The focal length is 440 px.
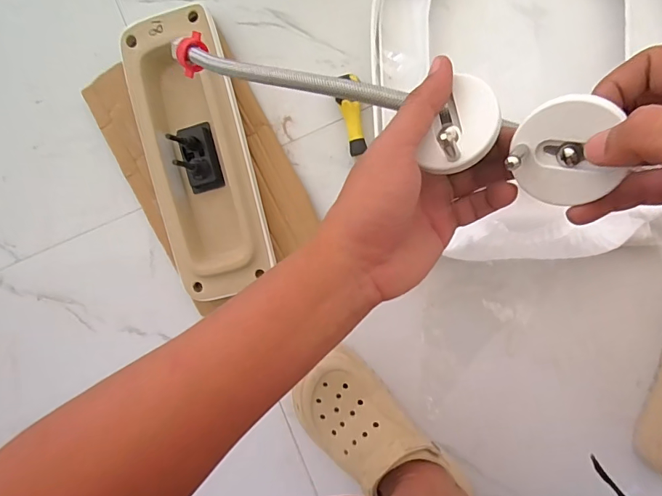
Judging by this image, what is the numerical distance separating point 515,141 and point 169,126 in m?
0.411

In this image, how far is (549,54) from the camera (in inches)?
19.03

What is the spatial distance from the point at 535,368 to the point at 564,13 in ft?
1.326

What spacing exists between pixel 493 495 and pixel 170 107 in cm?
62.4

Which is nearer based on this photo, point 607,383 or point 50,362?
point 607,383

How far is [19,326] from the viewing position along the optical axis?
0.582 metres

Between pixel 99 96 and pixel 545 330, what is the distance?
621mm

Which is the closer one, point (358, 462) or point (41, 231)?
point (358, 462)

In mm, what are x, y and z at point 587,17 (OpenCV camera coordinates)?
(272, -244, 475)

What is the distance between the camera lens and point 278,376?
0.246 metres

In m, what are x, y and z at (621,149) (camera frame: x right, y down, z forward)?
(0.131, -0.044, 0.200)

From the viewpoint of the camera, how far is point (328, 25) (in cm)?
53.2

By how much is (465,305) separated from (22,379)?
60.9cm

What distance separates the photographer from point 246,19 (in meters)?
0.536

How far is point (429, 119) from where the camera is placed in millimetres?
244

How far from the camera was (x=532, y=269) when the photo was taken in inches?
21.18

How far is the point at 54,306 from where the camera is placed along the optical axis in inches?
22.84

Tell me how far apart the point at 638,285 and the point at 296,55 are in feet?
1.606

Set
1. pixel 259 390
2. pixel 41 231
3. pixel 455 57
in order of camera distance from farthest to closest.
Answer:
1. pixel 41 231
2. pixel 455 57
3. pixel 259 390

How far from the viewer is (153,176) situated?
51.2cm

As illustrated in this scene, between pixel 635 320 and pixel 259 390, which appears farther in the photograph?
pixel 635 320

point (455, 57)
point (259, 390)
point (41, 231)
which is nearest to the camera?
point (259, 390)

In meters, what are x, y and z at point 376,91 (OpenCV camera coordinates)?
(0.029, -0.101, 0.285)
